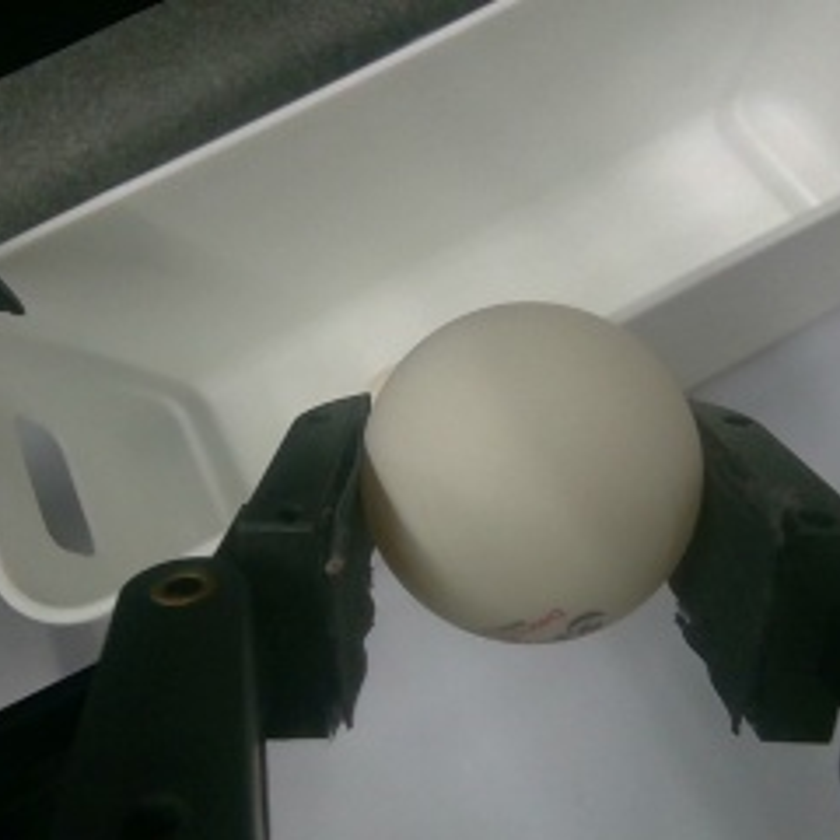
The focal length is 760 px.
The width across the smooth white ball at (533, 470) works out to 4.0 cm.
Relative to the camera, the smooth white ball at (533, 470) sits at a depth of 8.1 cm.
